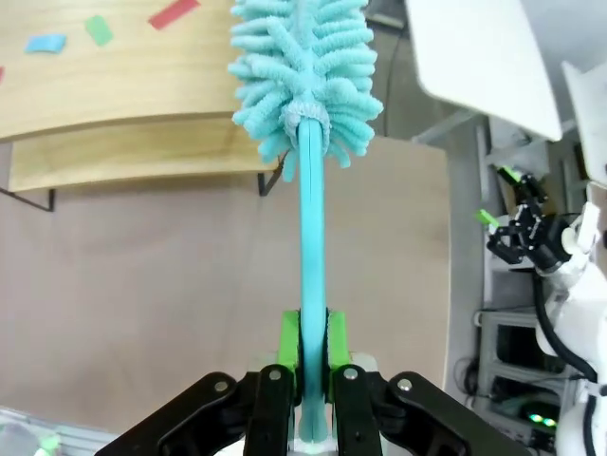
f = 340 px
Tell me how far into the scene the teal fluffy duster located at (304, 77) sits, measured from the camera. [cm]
about 13.0 centimetres
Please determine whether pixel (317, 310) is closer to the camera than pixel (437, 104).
yes
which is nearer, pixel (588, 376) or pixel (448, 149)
pixel (588, 376)
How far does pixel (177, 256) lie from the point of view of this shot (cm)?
about 56.0 centimetres
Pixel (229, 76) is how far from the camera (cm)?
about 26.6 centimetres
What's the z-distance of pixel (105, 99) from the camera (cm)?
about 23.6 centimetres
